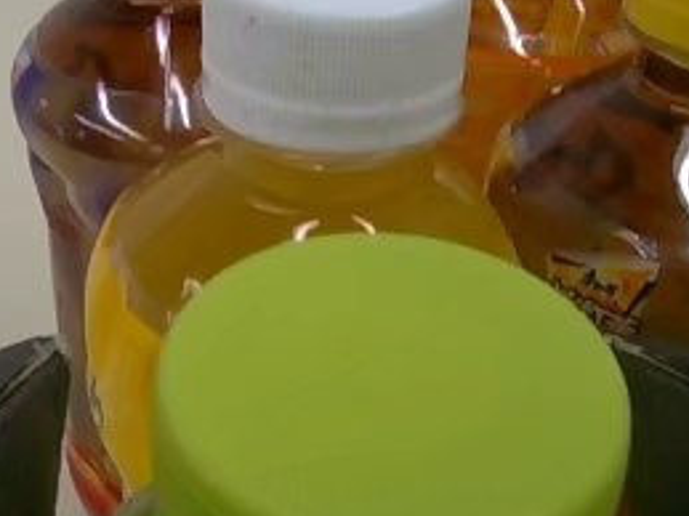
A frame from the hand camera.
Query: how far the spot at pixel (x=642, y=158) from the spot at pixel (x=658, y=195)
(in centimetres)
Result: 0.6 centimetres.
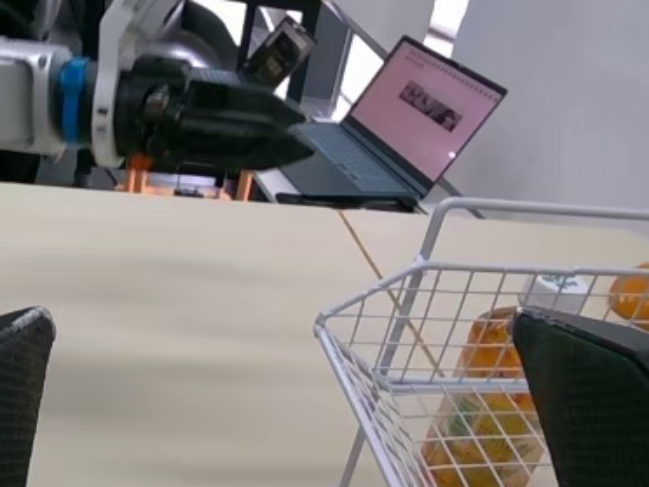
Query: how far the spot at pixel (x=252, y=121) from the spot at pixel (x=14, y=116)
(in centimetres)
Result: 13.1 centimetres.
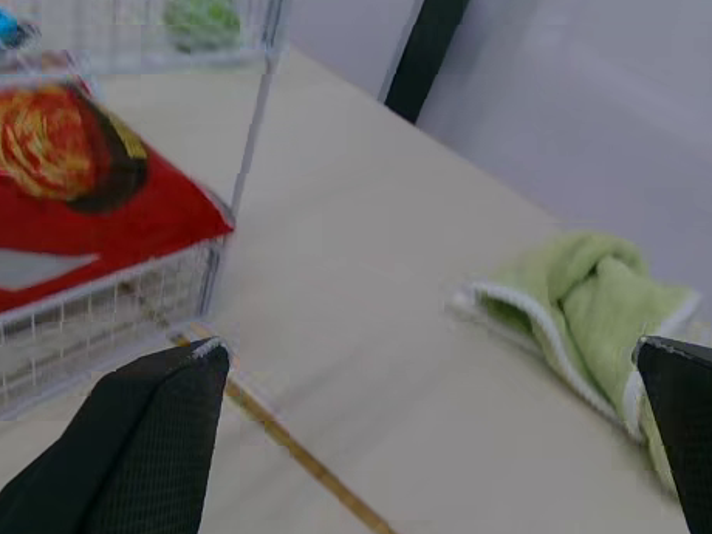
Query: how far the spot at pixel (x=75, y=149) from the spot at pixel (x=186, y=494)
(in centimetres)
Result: 22.1 centimetres.
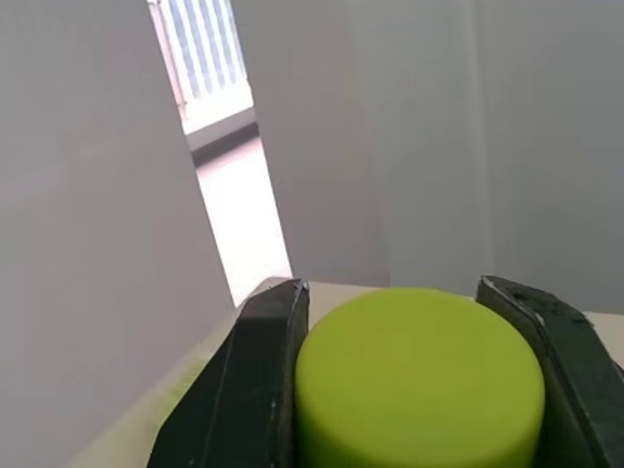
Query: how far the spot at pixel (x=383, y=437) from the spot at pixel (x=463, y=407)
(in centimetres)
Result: 1.0 centimetres.
